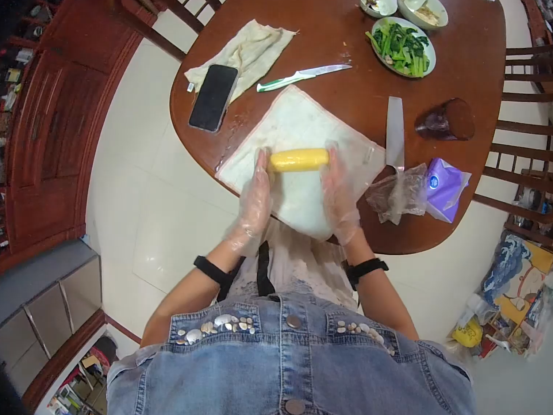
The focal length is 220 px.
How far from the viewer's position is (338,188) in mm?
393

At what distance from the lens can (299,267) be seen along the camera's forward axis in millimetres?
450

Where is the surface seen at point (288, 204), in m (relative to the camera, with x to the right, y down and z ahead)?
(0.026, -0.006, 0.469)

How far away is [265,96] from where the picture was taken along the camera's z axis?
16.99 inches

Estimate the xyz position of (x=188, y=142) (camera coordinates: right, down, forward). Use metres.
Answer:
(-0.203, -0.145, 0.466)

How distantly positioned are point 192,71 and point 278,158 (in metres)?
0.290

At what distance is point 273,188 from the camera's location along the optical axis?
45.8 cm

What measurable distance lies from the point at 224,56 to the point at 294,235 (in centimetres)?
48.5

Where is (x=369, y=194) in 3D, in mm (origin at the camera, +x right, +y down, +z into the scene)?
(201, -28, 457)

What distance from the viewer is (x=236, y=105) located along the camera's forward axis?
0.438 metres

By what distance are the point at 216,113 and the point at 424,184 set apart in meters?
0.470

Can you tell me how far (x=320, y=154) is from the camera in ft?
1.374

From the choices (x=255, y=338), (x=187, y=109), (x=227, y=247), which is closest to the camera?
(x=255, y=338)

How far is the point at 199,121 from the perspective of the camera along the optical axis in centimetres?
44.1

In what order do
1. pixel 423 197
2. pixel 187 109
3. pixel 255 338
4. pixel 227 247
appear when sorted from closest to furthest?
pixel 255 338, pixel 227 247, pixel 423 197, pixel 187 109

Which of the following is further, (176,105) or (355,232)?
(176,105)

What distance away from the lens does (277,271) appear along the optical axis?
1.419 ft

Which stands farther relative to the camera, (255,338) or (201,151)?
(201,151)

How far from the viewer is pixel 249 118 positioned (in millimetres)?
441

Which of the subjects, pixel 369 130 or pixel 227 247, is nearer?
pixel 227 247

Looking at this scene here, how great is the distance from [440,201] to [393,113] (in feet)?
0.739

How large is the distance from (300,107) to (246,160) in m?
0.158

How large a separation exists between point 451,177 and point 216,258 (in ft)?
1.660
